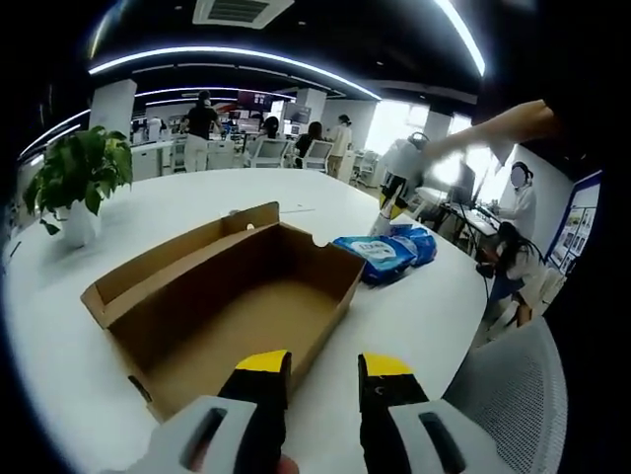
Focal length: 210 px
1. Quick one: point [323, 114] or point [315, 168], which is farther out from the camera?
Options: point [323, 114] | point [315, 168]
point [323, 114]
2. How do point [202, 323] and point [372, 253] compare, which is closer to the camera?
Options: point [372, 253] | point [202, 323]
point [202, 323]
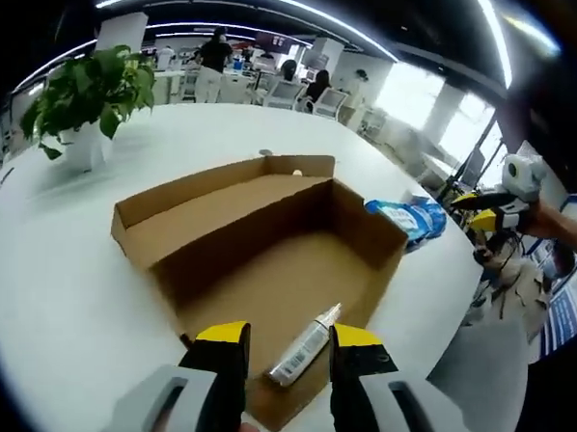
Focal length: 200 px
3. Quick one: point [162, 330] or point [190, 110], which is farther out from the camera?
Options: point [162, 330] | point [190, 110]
point [190, 110]
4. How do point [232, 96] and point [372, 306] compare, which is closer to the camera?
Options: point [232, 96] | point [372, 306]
point [372, 306]
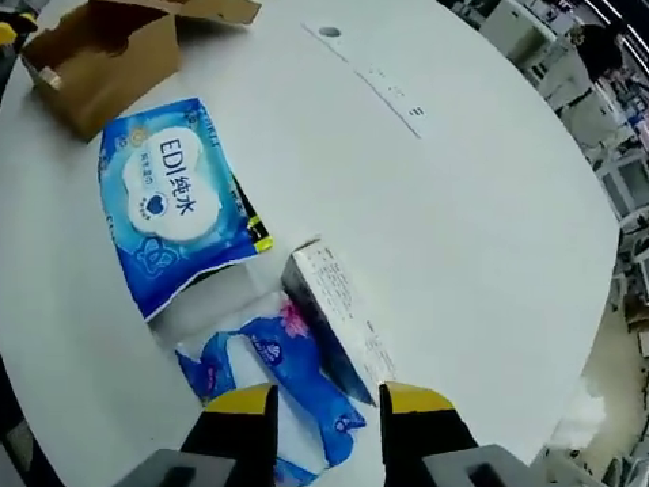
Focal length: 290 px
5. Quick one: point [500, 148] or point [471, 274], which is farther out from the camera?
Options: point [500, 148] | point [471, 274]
point [500, 148]
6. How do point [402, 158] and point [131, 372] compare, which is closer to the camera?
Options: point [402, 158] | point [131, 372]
point [131, 372]
